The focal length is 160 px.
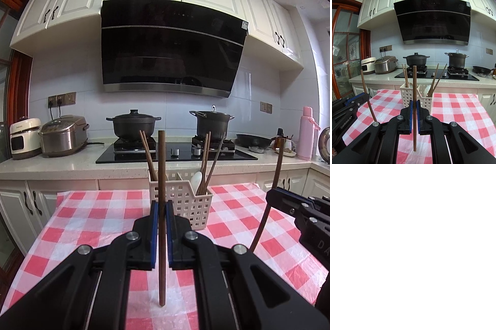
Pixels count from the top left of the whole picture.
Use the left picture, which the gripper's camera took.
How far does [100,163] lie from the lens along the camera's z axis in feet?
1.981

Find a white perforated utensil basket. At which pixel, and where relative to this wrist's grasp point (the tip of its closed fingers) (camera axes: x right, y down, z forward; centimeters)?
(183,201), offset (4.4, 4.3, 21.1)

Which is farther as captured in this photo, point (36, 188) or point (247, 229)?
point (36, 188)

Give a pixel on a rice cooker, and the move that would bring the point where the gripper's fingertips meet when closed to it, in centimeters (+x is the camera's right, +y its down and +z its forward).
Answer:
(64, 135), offset (-52.0, -18.8, 55.4)

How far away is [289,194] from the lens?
115 millimetres

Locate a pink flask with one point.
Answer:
(306, 132)

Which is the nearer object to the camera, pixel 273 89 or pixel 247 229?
pixel 247 229

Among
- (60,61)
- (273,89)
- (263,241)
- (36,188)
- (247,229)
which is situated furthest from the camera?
(273,89)

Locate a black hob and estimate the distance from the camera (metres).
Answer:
(175, 152), 0.689 metres

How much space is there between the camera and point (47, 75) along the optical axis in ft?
2.728

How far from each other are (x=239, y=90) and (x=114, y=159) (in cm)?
115.4

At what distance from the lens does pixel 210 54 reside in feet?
2.612

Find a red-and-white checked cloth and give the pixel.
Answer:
(92, 223)

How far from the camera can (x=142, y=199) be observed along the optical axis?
533 mm

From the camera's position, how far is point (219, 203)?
508mm

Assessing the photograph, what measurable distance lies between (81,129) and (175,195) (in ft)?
2.475

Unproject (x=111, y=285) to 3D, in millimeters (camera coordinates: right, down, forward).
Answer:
(-18, 42, 40)

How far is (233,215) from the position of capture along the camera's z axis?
0.435 meters

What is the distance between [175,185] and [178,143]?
74.0 centimetres

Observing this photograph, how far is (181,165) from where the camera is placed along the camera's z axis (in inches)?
23.93

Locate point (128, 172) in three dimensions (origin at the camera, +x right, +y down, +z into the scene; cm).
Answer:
(-13.2, 2.5, 55.9)

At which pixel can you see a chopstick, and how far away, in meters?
(162, 178), 0.126 meters

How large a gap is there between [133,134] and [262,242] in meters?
0.699
